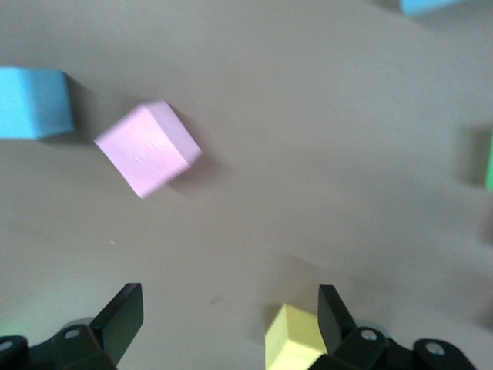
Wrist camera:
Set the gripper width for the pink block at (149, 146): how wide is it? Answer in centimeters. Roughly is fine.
8 centimeters
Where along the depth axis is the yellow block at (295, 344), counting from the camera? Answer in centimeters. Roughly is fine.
34 centimeters
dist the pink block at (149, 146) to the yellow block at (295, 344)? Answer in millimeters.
266 millimeters
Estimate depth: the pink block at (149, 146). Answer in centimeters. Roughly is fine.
27 centimeters
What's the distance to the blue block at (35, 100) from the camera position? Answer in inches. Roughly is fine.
11 inches
